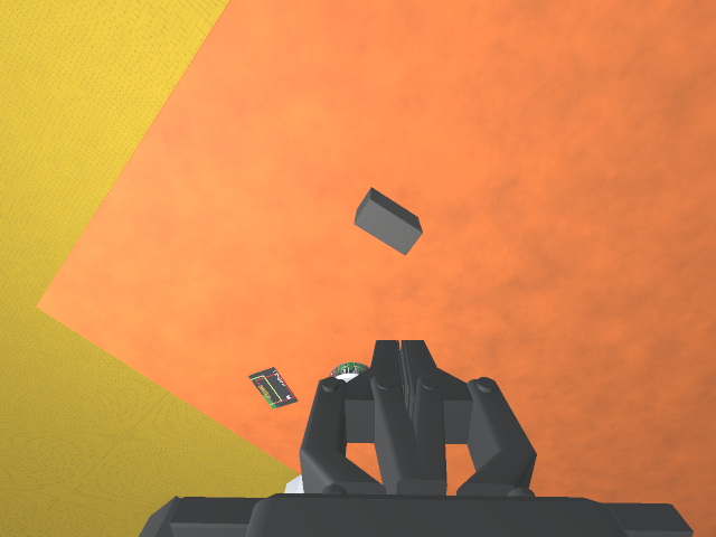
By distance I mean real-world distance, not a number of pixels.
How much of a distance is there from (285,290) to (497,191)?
326mm

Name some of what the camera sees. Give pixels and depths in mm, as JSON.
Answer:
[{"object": "card", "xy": [273, 387], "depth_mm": 615}, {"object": "box", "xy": [388, 222], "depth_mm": 407}]

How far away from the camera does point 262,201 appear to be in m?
0.469

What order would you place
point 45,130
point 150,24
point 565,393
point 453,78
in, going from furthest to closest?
point 45,130 → point 150,24 → point 565,393 → point 453,78

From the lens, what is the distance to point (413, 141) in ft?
1.395

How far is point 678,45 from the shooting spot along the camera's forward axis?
0.369 m

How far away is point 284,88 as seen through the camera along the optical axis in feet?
1.338

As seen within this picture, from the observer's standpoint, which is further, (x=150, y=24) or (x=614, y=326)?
(x=150, y=24)

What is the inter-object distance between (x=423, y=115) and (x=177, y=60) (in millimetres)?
1152

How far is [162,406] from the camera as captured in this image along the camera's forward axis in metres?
1.915

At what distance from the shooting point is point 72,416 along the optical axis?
1991mm

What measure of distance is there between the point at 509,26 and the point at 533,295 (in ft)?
1.120

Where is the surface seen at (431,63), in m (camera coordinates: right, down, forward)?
(0.082, -0.229, 0.388)

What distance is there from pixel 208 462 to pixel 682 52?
2.557 meters

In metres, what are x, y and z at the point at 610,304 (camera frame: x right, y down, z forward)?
(0.368, 0.053, 0.508)

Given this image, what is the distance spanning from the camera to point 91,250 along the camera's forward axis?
51.5cm

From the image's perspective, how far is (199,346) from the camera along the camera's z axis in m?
0.584

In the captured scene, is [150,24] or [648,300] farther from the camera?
[150,24]
